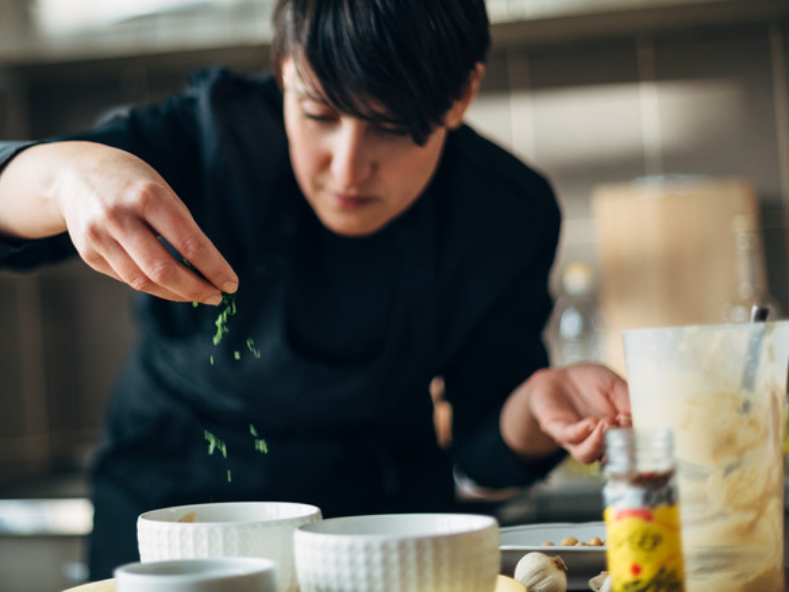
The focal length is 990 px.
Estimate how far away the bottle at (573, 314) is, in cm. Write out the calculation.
Edge pixels: (573, 262), (573, 363)
Real size ≈ 23.4 cm
Size in the image = 363 − 262 = 101 px
Distance = focal length × real size / size in the image = 990 × 23.4 / 101 = 229.4 cm
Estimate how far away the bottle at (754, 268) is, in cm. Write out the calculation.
Edge pixels: (746, 215), (745, 322)
Real size ≈ 23.4 cm
Size in the image = √((746 − 745)² + (322 − 215)²) = 107 px
Distance = focal length × real size / size in the image = 990 × 23.4 / 107 = 216.5 cm
